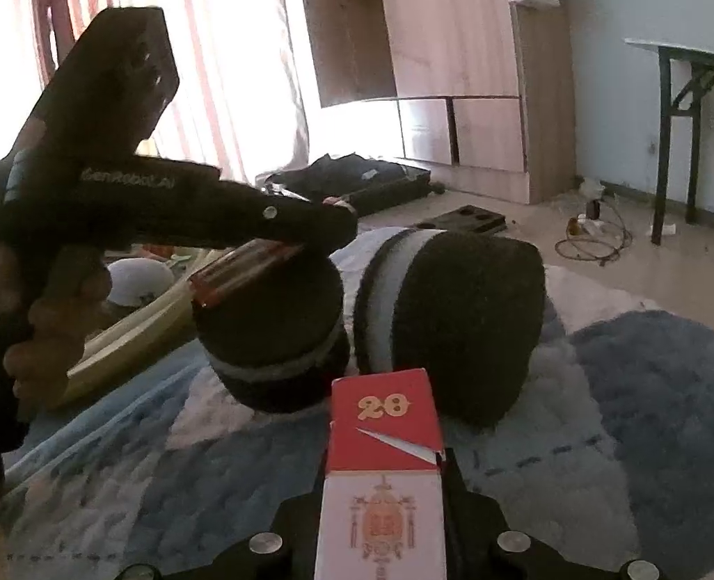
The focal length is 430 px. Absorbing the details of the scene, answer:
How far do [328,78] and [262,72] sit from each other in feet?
1.228

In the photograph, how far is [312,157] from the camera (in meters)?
2.589

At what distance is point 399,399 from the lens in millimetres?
110

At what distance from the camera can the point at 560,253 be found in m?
1.417

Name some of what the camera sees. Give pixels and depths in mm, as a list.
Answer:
- red-and-white box (381,572): 67 mm

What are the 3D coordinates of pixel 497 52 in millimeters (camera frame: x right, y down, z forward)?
(571, -1041, 1608)

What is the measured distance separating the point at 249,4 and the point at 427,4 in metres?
0.999

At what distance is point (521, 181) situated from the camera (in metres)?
1.827

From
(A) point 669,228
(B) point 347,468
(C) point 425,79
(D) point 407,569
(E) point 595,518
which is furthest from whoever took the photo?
(C) point 425,79

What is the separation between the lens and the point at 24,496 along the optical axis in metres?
0.194

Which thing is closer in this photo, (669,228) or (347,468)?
(347,468)

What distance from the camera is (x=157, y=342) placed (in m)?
0.294

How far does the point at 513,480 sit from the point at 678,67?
80.02 inches

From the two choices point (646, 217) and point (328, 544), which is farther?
point (646, 217)

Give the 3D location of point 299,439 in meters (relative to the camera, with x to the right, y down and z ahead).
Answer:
(-0.027, 0.069, 0.194)

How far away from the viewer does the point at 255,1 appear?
204.6cm

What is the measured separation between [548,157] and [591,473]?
2.009 metres

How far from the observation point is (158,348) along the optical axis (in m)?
0.296
